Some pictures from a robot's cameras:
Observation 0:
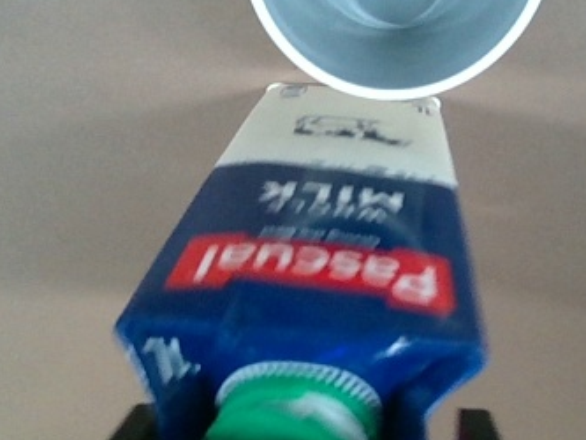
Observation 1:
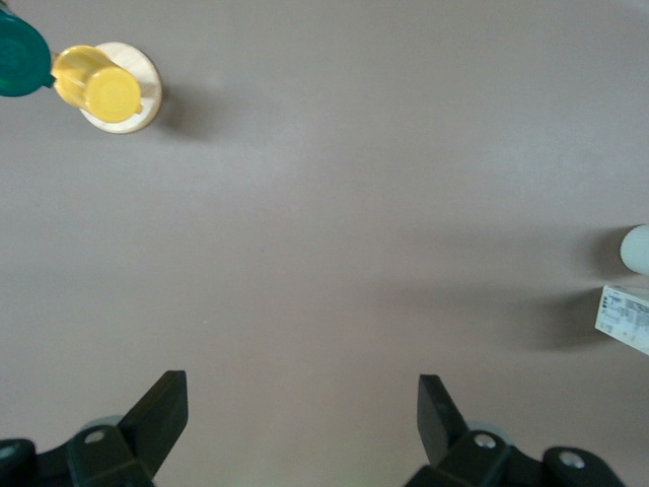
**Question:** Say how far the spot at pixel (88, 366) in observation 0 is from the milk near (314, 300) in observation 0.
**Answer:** Straight line: 10.9in.

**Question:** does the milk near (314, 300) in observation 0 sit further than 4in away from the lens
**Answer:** Yes.

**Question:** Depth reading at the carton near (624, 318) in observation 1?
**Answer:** The camera is 22.2in from the carton near (624, 318) in observation 1.

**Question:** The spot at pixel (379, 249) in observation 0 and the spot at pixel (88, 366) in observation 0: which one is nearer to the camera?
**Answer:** The nearer one is the spot at pixel (379, 249) in observation 0.

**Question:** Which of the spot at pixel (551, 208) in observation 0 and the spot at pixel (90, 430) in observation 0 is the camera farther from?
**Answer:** I'd go with the spot at pixel (90, 430) in observation 0.

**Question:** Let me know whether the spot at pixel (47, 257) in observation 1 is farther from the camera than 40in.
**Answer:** No.

